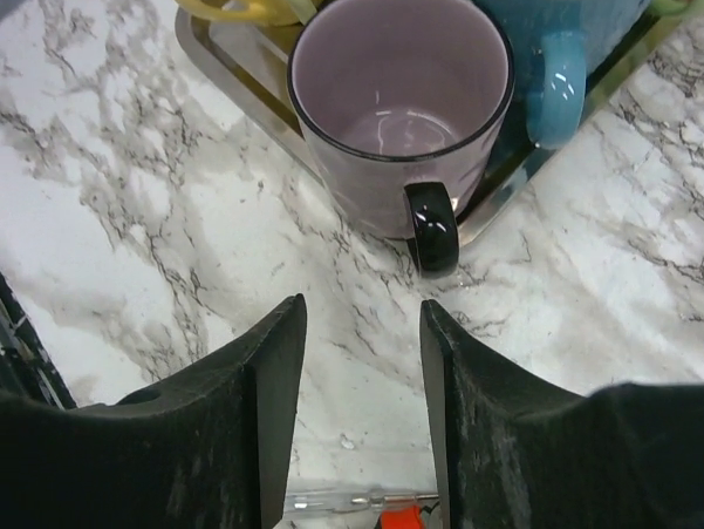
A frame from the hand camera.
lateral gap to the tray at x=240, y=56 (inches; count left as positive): 3.3
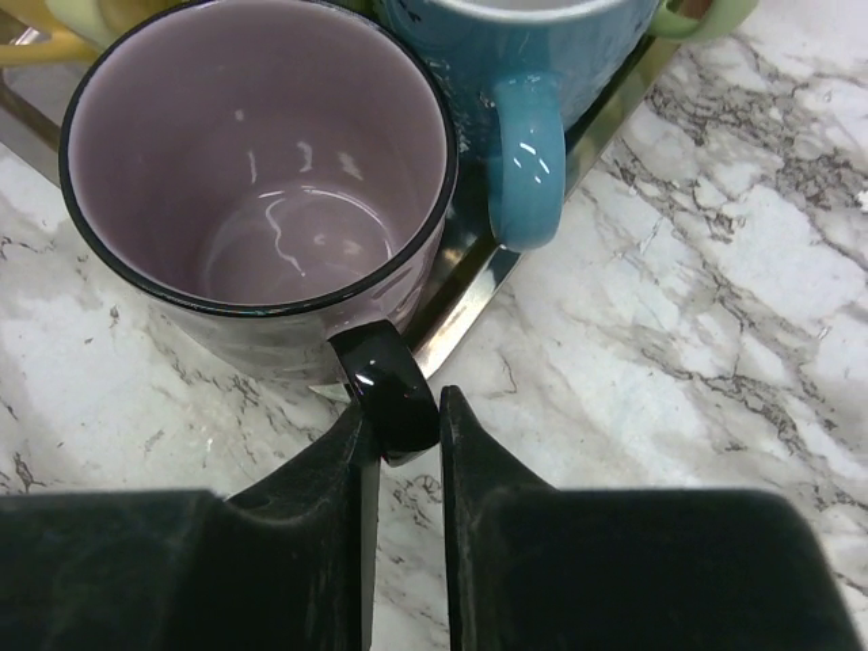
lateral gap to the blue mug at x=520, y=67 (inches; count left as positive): -1.0
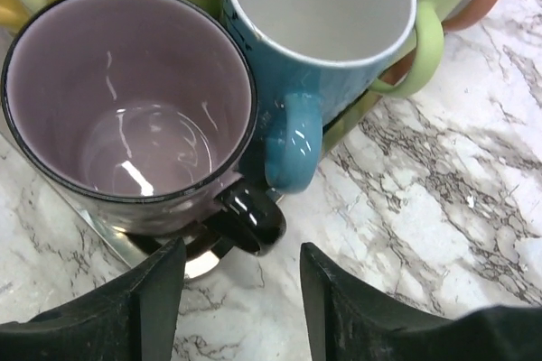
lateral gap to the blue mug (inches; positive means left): -1.1
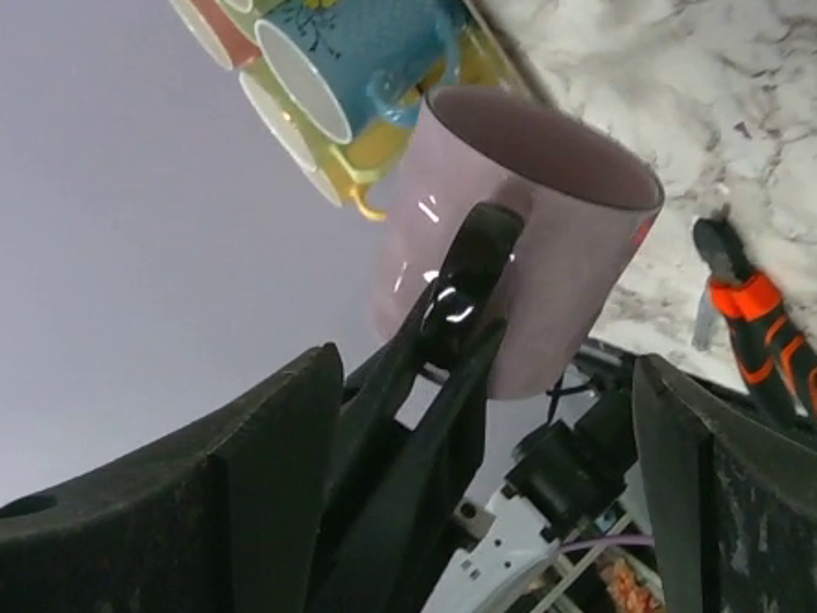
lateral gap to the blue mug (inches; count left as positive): 3.1
